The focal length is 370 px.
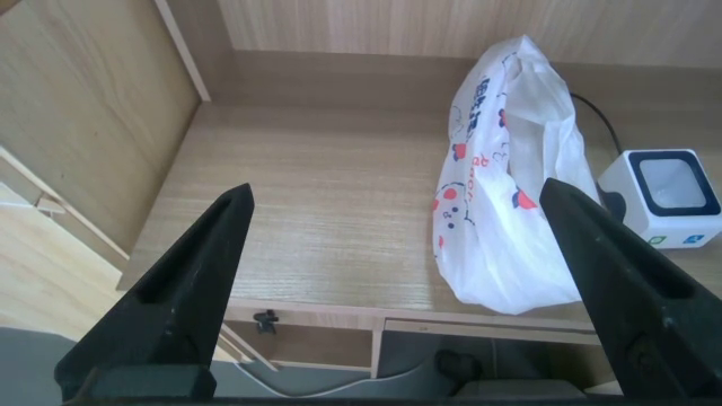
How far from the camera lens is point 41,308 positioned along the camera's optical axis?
2.320 feet

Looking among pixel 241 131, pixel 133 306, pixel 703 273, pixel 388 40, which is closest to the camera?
pixel 133 306

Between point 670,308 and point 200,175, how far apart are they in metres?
0.511

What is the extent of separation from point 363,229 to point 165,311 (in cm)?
38.1

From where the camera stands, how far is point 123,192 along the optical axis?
17.95 inches

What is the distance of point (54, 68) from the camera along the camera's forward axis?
35.0cm

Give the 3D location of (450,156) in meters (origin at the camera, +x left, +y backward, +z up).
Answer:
(-0.119, -0.471, 0.070)

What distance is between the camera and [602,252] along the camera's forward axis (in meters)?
0.095

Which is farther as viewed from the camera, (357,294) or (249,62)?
(249,62)

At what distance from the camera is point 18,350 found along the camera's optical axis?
107.3 cm

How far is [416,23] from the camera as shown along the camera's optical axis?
1.947 ft

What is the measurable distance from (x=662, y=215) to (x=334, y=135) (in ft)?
1.334

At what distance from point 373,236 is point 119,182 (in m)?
0.310

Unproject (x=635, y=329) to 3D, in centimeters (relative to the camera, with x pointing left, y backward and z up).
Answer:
(-6.3, -8.4, -2.7)

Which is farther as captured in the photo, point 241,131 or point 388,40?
point 388,40

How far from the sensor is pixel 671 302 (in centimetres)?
7.8

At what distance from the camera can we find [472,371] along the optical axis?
991mm
